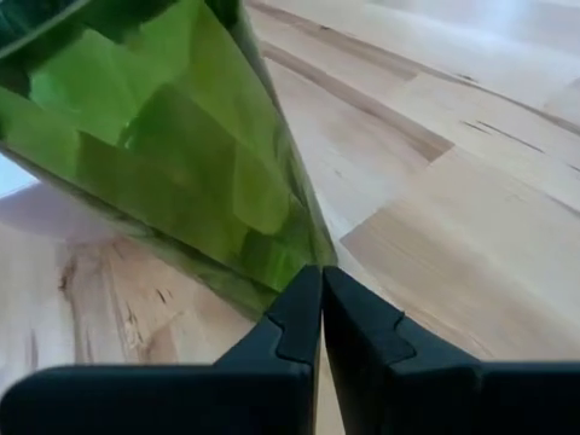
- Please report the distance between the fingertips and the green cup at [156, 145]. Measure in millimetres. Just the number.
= 59
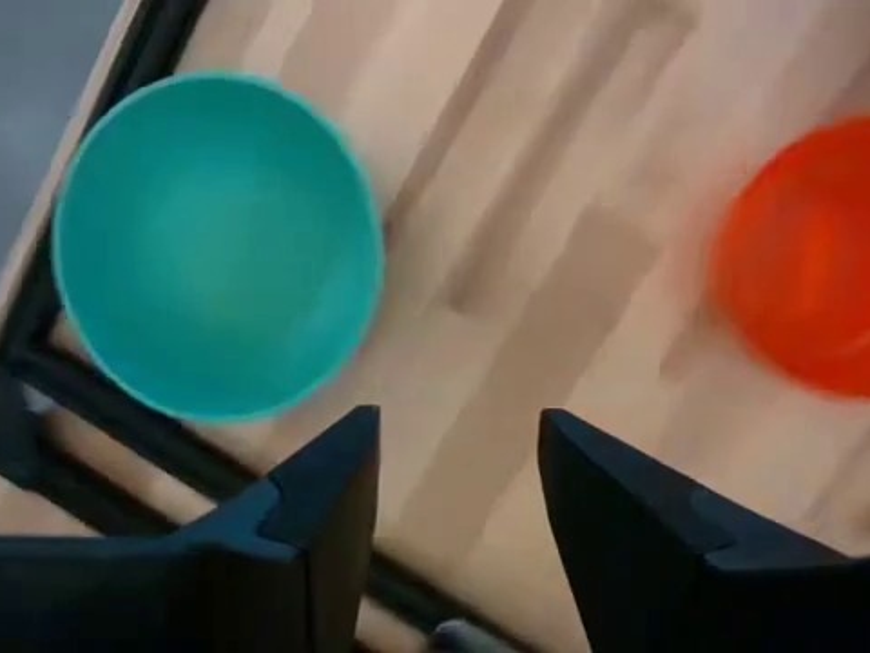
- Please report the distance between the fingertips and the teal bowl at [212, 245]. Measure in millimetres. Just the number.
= 241
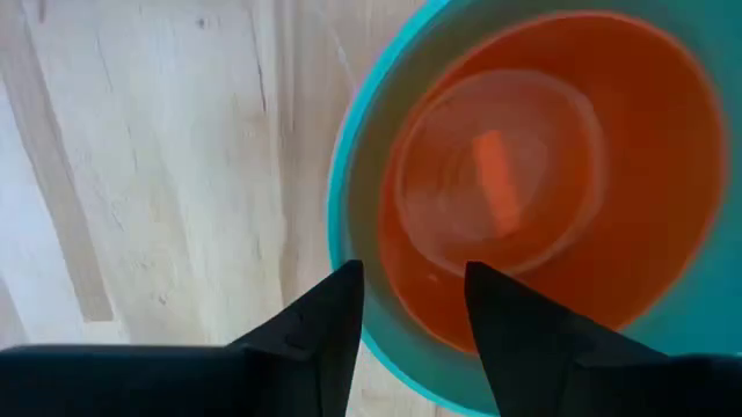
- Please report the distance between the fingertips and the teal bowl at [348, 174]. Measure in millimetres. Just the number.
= 35
